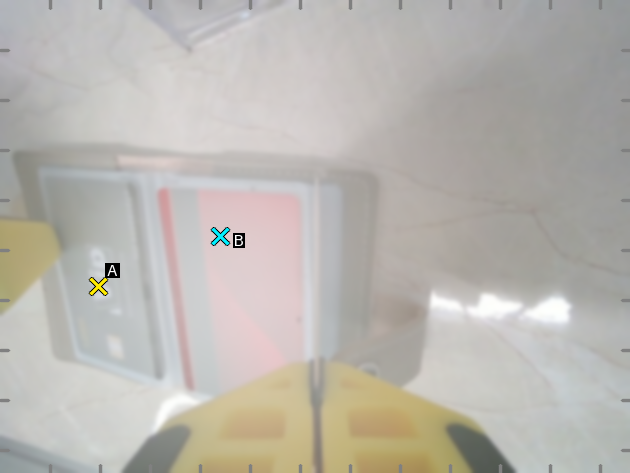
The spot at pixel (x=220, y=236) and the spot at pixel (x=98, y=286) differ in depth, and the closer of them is the spot at pixel (x=220, y=236).
